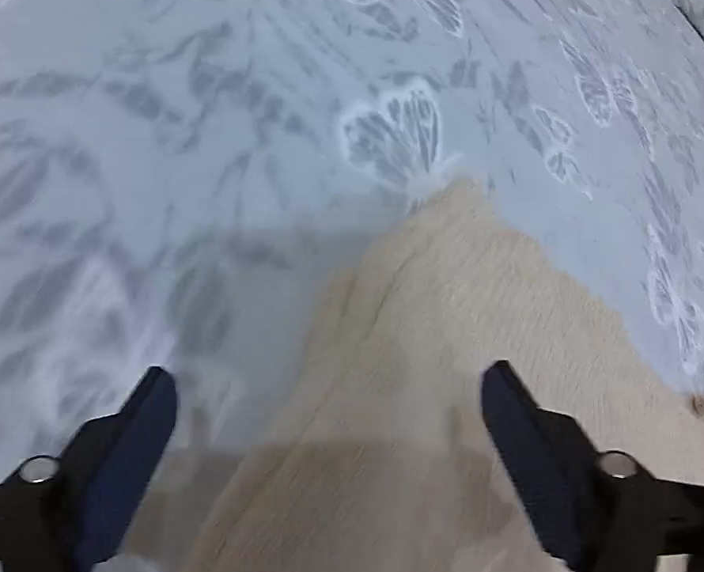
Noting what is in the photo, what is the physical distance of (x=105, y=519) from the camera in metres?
0.069

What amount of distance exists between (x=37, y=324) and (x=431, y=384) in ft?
0.479

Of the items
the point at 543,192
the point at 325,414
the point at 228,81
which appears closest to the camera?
the point at 325,414

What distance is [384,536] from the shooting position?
0.163 meters

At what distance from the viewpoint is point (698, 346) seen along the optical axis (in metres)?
0.338

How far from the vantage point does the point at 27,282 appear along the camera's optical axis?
0.438 feet

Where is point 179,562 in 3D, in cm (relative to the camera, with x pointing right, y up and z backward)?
(-5.3, -9.0, -13.2)

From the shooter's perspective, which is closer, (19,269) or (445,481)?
(19,269)

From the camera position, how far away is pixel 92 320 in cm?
14.2

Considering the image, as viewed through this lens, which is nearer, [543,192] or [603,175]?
[543,192]

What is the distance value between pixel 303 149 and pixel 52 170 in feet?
0.341

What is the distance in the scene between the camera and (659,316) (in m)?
0.312

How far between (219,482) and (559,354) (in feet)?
0.570

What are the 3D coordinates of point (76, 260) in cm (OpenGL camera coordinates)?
(-9.1, 0.7, -14.4)

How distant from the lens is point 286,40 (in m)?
0.217

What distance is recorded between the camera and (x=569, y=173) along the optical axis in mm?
302

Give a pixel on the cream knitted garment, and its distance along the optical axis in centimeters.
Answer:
(429, 435), 18.5 centimeters

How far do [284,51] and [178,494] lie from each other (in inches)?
7.73
